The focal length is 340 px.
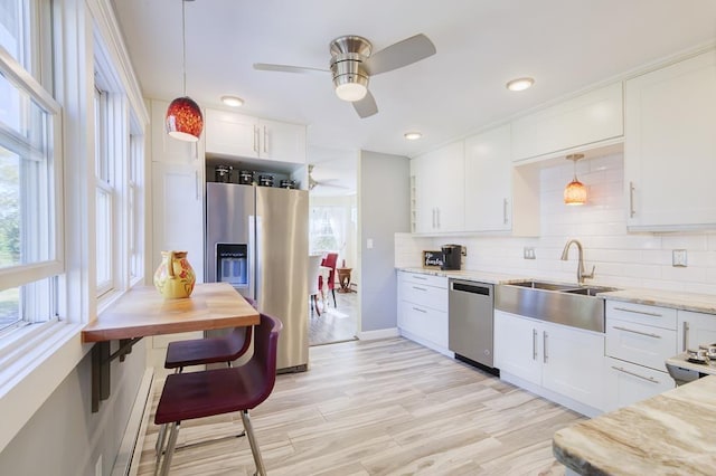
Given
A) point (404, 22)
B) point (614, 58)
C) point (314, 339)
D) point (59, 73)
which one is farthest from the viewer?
point (314, 339)

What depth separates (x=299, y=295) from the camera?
10.5ft

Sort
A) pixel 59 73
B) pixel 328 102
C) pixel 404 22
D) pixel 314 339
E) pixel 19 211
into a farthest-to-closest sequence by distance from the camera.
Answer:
1. pixel 314 339
2. pixel 328 102
3. pixel 404 22
4. pixel 59 73
5. pixel 19 211

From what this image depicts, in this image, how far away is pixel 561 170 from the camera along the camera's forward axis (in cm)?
305

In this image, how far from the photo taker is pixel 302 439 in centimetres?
210

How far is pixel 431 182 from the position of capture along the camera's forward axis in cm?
412

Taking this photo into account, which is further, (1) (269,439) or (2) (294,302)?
(2) (294,302)

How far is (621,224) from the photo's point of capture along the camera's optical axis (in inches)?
103

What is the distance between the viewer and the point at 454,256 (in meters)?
3.93

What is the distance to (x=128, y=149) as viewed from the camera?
2037 millimetres

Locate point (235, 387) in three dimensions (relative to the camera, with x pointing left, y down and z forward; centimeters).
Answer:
(50, 61, 141)

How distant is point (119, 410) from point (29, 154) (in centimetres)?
142

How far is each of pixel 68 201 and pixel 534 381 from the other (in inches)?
120

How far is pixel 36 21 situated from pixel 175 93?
5.68 feet

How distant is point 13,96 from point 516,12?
199 cm

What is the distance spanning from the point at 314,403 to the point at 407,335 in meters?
1.93

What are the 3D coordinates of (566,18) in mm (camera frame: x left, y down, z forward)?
(-1043, -1099, 1721)

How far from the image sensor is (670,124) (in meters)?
2.08

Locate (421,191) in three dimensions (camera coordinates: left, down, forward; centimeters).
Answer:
(-79, -58, 430)

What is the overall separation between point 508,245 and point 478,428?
1909 mm

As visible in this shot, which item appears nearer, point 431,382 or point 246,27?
point 246,27

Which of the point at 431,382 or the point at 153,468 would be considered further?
the point at 431,382

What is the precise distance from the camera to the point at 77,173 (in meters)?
1.12
